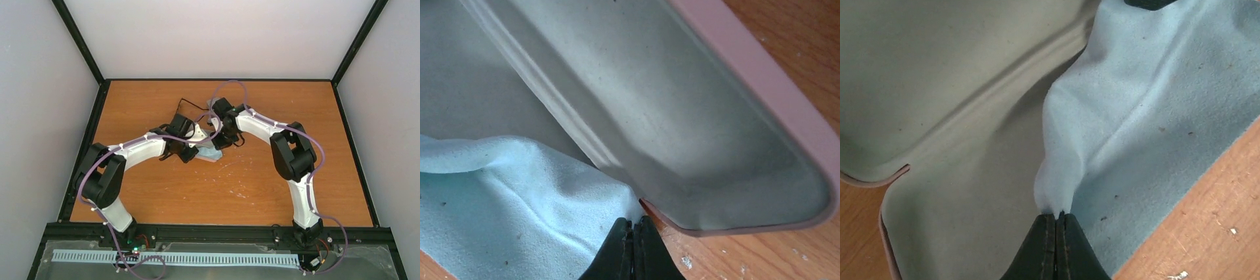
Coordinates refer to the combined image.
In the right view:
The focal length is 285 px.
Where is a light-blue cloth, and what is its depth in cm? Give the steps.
Pixel: (1169, 98)
Edge pixels: (1088, 42), (1216, 159)
Size in the image = √((1216 - 1088)² + (159 - 42)²) = 173 px
Real size ≈ 6.5 cm
Depth = focal length · real size / size in the image = 285 · 6.5 / 173 = 10.7 cm
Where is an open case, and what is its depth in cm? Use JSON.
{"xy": [951, 63], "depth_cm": 12.5}
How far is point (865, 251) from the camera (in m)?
0.142
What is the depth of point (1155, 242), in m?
0.135
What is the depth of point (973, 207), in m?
0.127
